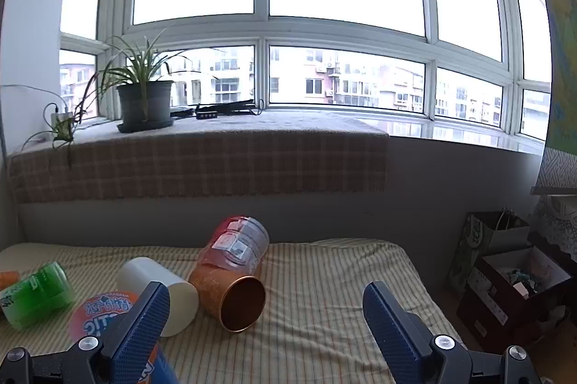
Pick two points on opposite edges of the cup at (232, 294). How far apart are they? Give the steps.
Real span ~ 9.9 cm
Edges: (201, 264), (257, 319)
Span in pixels = sqrt((257 - 201)**2 + (319 - 264)**2) = 78 px
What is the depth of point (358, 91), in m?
1.257
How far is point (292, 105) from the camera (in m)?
1.236
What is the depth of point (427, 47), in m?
1.127
